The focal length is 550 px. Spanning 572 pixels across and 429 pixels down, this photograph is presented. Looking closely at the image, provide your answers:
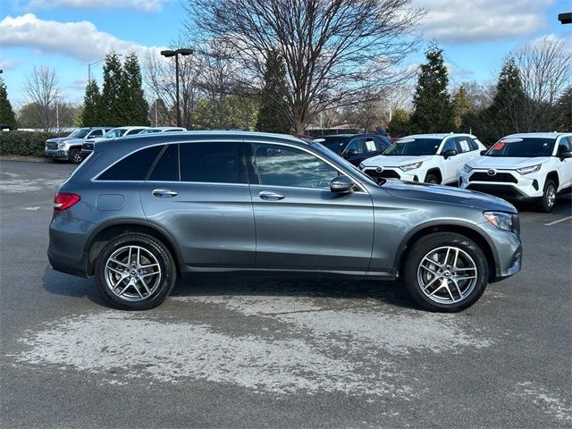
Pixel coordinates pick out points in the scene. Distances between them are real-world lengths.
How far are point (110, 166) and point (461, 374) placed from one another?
12.4 ft

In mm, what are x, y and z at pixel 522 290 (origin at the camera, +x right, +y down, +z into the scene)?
(2637, 852, 6145)

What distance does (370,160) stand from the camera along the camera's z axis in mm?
14211

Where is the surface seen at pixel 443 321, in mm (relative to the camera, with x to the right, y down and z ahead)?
(1478, 1000, 5160)

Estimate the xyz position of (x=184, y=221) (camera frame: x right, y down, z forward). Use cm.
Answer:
(-98, 6, 534)

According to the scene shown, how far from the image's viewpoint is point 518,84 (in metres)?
28.0

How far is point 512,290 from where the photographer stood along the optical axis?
6148 mm

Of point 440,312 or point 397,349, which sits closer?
point 397,349

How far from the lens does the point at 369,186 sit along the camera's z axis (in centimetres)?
536

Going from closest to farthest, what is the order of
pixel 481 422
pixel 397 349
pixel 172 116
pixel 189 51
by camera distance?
pixel 481 422 < pixel 397 349 < pixel 189 51 < pixel 172 116

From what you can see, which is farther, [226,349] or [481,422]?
[226,349]

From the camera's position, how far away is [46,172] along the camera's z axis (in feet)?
76.4

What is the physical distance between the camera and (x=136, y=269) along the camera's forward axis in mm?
5422

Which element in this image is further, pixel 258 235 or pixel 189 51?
pixel 189 51

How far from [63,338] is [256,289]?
216cm

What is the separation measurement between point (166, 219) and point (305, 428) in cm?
269

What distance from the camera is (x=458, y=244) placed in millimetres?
5305

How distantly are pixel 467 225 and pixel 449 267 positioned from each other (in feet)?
1.46

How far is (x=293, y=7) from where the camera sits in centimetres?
2030

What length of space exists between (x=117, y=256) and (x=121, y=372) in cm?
160

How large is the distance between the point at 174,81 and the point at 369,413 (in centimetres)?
3164

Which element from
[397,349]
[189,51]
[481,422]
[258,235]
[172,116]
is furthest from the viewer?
[172,116]

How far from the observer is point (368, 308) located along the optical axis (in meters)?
5.53
